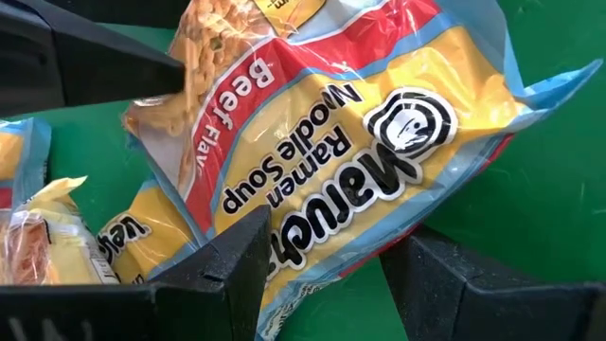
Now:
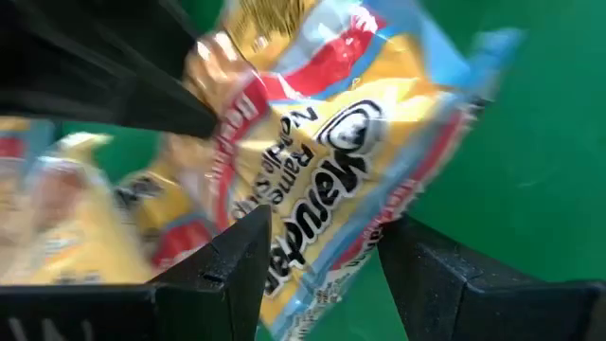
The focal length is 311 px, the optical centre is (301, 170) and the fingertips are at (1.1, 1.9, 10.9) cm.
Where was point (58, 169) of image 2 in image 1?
[26, 222]
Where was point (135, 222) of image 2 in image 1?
[117, 273]
